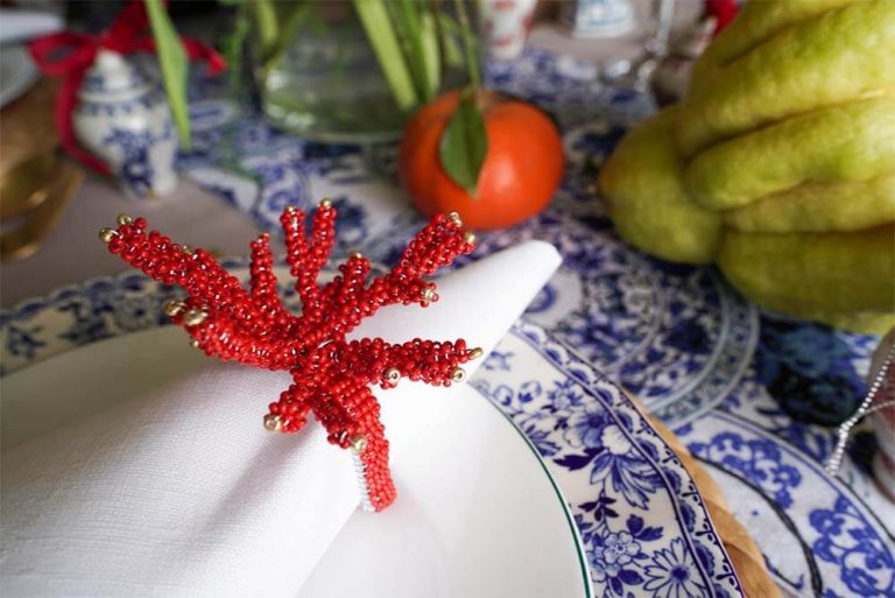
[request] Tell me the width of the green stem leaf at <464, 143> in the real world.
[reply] 1.9 cm
